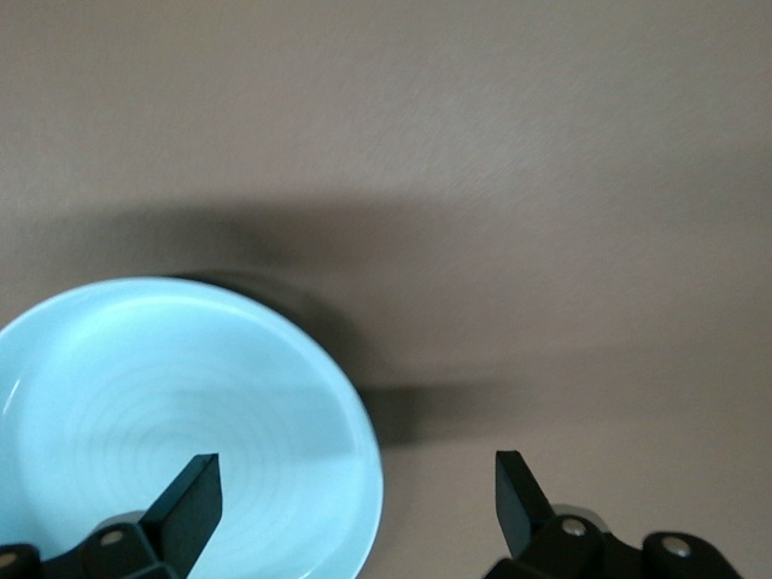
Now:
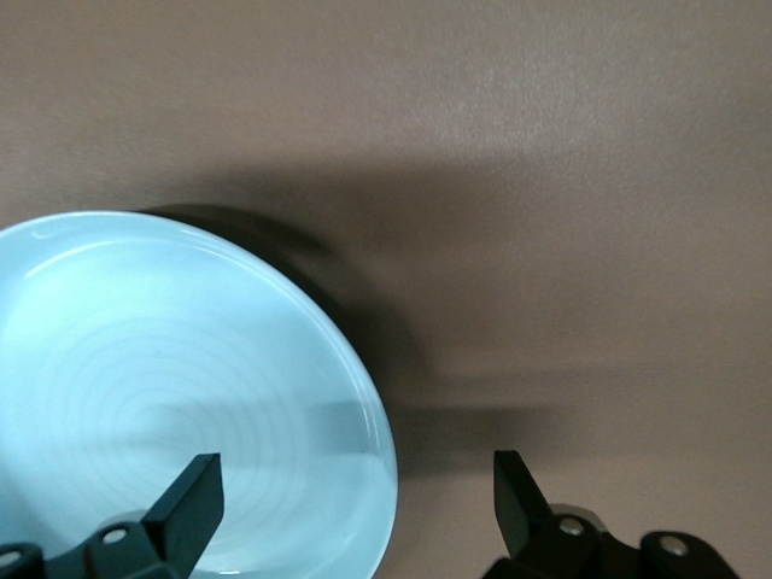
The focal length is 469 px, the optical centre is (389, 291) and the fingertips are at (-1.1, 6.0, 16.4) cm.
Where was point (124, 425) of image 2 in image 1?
[135, 431]
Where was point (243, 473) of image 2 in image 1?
[238, 470]
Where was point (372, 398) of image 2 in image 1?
[352, 402]
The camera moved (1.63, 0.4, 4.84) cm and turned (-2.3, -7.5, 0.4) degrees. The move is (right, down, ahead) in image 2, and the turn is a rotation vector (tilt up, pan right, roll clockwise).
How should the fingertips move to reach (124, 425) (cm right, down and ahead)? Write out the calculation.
Match in image 1: (135, 431)
Lens distortion: small
Without the rotation = (135, 431) rotated by (2.3, 7.5, -0.4) degrees = (213, 405)
Disparity in x = 213 - 124 = 89 px
Pixels from centre = 213 - 389 = -176 px
Depth = (focal length * move right - pixels from centre * move ahead) / disparity = (469 * 1.63 - (-176) * 4.84) / 89 = (764.47 - (-851.84)) / 89 = 1616.31 / 89 = 18.2 cm
Right of the camera: about -10.4 cm
Down from the camera: about 5.3 cm
Offset = (right, down, depth) - fingertips = (-10.4, 5.3, 18.2) - (-1.1, 6.0, 16.4) = (-9.3, -0.7, 1.8) cm
Between the fingers? no
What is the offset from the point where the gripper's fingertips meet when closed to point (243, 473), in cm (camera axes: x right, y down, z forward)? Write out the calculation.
Match in image 1: (238, 470)
Lens distortion: small
Without the rotation = (238, 470) rotated by (2.3, 7.5, -0.4) degrees = (306, 444)
Disparity in x = 306 - 243 = 63 px
Pixels from centre = 306 - 389 = -83 px
Depth = (focal length * move right - pixels from centre * move ahead) / disparity = (469 * 1.63 - (-83) * 4.84) / 63 = (764.47 - (-401.72)) / 63 = 1166.19 / 63 = 18.5 cm
Right of the camera = (x - centre x) * depth / focal length = (243 - 389) * 18.5 / 469 = -5.8 cm
Down from the camera = (y - centre y) * depth / focal length = (473 - 291) * 18.5 / 469 = 7.2 cm
Offset = (right, down, depth) - fingertips = (-5.8, 7.2, 18.5) - (-1.1, 6.0, 16.4) = (-4.7, 1.2, 2.1) cm
Between the fingers? no
